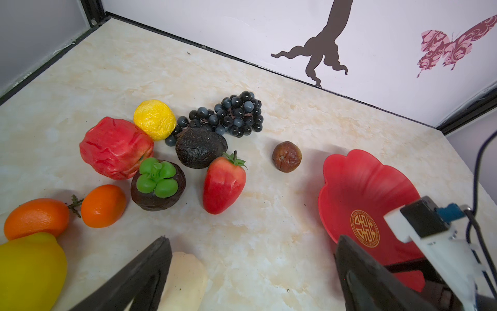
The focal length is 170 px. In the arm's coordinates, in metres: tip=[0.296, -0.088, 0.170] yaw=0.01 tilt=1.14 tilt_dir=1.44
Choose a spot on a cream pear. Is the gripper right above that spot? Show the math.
Cream pear: pixel (185, 280)
Going straight down, the gripper lands at: (214, 272)
Error right in the picture ≈ -0.032 m
Error up in the picture ≈ -0.011 m
Picture right, in the arm's axes = (cos(yaw), sin(yaw)) = (cos(0.01), sin(0.01)) = (1.000, 0.010)
Picture up, in the arm's axes = (-sin(yaw), cos(yaw)) = (-0.010, 1.000)
Move = error right × picture right + error up × picture up = -0.032 × (1.000, 0.010) + (-0.011) × (-0.010, 1.000) = (-0.032, -0.011) m
Goal = tip + move = (0.296, -0.088) + (-0.032, -0.011) = (0.264, -0.099) m
Length of the move = √((-0.032)² + (-0.011)²) = 0.034 m
Lined up (within 0.02 m)? 0.034 ≥ 0.02, so no
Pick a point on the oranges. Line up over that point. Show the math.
Oranges: pixel (103, 206)
Going straight down, the gripper lands at: (214, 272)
Error right in the picture ≈ -0.130 m
Error up in the picture ≈ 0.050 m
Picture right, in the arm's axes = (cos(yaw), sin(yaw)) = (cos(0.01), sin(0.01)) = (1.000, 0.010)
Picture up, in the arm's axes = (-sin(yaw), cos(yaw)) = (-0.010, 1.000)
Move = error right × picture right + error up × picture up = -0.130 × (1.000, 0.010) + 0.050 × (-0.010, 1.000) = (-0.131, 0.049) m
Goal = tip + move = (0.296, -0.088) + (-0.131, 0.049) = (0.165, -0.039) m
Length of the move = √((-0.131)² + 0.049²) = 0.140 m
Lined up before the move (within 0.02 m)? 0.140 ≥ 0.02, so no
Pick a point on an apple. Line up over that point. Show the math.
Apple: pixel (115, 148)
Going straight down, the gripper lands at: (214, 272)
Error right in the picture ≈ -0.132 m
Error up in the picture ≈ 0.102 m
Picture right, in the arm's axes = (cos(yaw), sin(yaw)) = (cos(0.01), sin(0.01)) = (1.000, 0.010)
Picture up, in the arm's axes = (-sin(yaw), cos(yaw)) = (-0.010, 1.000)
Move = error right × picture right + error up × picture up = -0.132 × (1.000, 0.010) + 0.102 × (-0.010, 1.000) = (-0.133, 0.101) m
Goal = tip + move = (0.296, -0.088) + (-0.133, 0.101) = (0.163, 0.013) m
Length of the move = √((-0.133)² + 0.101²) = 0.167 m
Lined up before the move (within 0.02 m)? 0.167 ≥ 0.02, so no
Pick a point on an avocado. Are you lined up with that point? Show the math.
Avocado: pixel (200, 148)
Going straight down, the gripper lands at: (214, 272)
Error right in the picture ≈ -0.042 m
Error up in the picture ≈ 0.129 m
Picture right, in the arm's axes = (cos(yaw), sin(yaw)) = (cos(0.01), sin(0.01)) = (1.000, 0.010)
Picture up, in the arm's axes = (-sin(yaw), cos(yaw)) = (-0.010, 1.000)
Move = error right × picture right + error up × picture up = -0.042 × (1.000, 0.010) + 0.129 × (-0.010, 1.000) = (-0.043, 0.129) m
Goal = tip + move = (0.296, -0.088) + (-0.043, 0.129) = (0.253, 0.041) m
Length of the move = √((-0.043)² + 0.129²) = 0.136 m
Lined up (within 0.02 m)? 0.136 ≥ 0.02, so no
